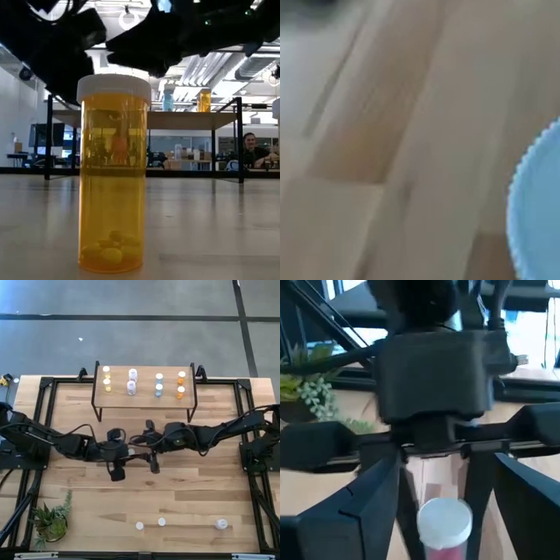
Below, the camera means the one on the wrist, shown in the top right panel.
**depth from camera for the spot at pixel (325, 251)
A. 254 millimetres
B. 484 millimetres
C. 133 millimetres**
A

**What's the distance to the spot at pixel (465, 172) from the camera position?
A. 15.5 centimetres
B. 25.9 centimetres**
B

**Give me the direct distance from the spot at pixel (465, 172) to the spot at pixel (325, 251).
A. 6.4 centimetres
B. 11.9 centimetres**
A

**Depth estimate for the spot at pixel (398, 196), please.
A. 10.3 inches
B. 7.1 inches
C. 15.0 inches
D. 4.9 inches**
A

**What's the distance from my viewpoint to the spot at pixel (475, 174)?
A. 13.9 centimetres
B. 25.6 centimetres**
B

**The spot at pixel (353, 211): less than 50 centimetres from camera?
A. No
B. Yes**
B

